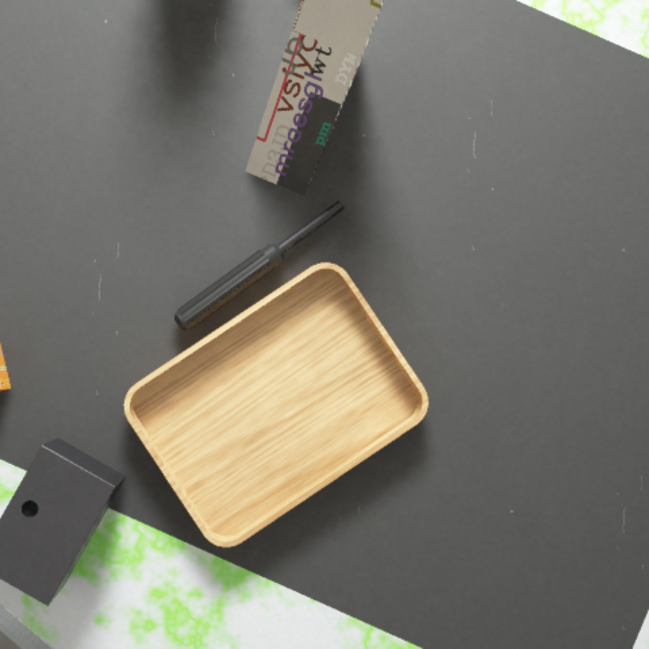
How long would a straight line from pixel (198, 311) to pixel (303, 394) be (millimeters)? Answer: 84 millimeters
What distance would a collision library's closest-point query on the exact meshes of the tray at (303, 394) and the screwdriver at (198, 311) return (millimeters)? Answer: 9 millimeters
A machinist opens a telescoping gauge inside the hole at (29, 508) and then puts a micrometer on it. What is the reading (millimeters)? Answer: 10 millimeters
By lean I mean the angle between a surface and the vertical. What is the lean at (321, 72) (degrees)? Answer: 41 degrees
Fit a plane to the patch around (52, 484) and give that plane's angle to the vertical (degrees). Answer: 90 degrees
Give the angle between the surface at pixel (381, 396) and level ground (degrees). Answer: 0 degrees
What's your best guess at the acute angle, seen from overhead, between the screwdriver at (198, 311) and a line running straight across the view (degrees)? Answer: 36 degrees
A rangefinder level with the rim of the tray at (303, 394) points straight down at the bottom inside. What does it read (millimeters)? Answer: 15 millimeters
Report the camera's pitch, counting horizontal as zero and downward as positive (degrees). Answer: 84 degrees
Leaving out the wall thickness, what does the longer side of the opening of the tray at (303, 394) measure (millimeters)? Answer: 154 millimeters
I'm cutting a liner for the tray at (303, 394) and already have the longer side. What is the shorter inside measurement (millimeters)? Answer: 109 millimeters
